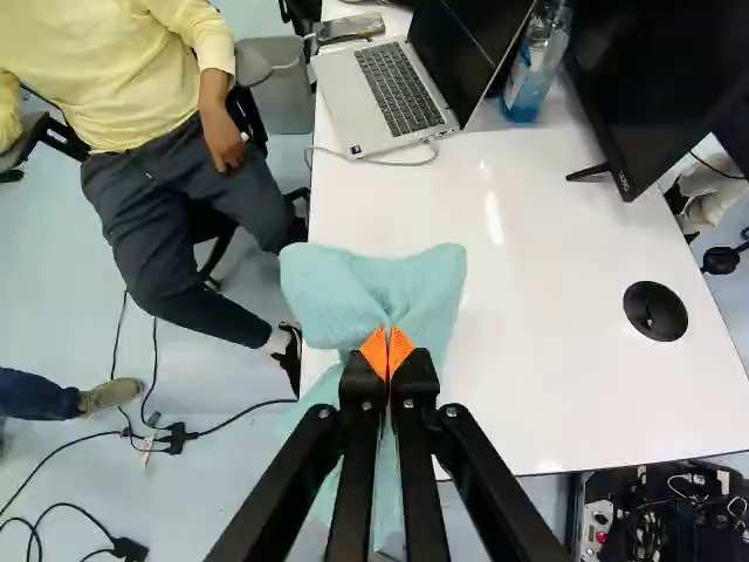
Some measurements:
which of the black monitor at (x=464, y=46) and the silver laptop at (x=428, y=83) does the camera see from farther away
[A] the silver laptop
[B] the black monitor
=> A
